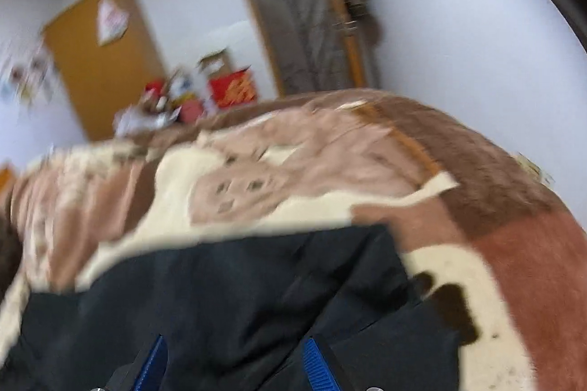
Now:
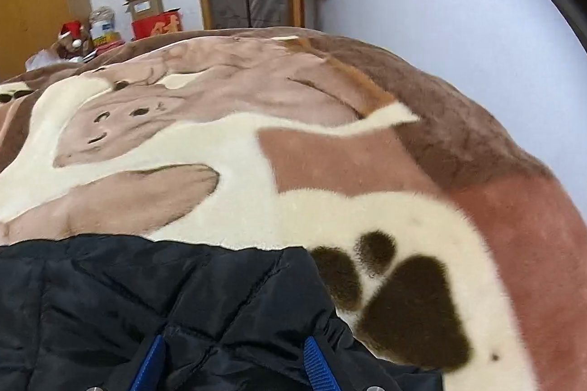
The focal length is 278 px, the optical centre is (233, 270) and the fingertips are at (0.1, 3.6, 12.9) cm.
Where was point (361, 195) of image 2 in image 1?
[415, 249]
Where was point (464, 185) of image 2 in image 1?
[482, 232]
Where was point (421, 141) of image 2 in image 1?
[458, 203]
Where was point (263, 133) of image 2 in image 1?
[355, 208]
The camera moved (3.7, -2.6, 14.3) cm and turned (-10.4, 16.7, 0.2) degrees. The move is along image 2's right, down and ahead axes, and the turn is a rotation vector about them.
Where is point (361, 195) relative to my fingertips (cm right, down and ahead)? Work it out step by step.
Match in image 1: (415, 249)
Lens distortion: too large to triangulate
Estimated depth ≈ 19.4 cm
Right of the camera ≈ 9.9 cm
Down from the camera ≈ -5.8 cm
From the fingertips = (right, down, depth) − fingertips = (9.9, -5.8, 19.4) − (0.1, 3.6, 12.9) = (9.8, -9.4, 6.5) cm
Between the fingers? no
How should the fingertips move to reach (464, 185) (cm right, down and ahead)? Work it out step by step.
Match in image 1: (482, 232)
Lens distortion: too large to triangulate
Estimated depth ≈ 16.6 cm
Right of the camera ≈ 19.5 cm
Down from the camera ≈ -7.2 cm
From the fingertips = (right, down, depth) − fingertips = (19.5, -7.2, 16.6) − (0.1, 3.6, 12.9) = (19.4, -10.8, 3.7) cm
Between the fingers? no
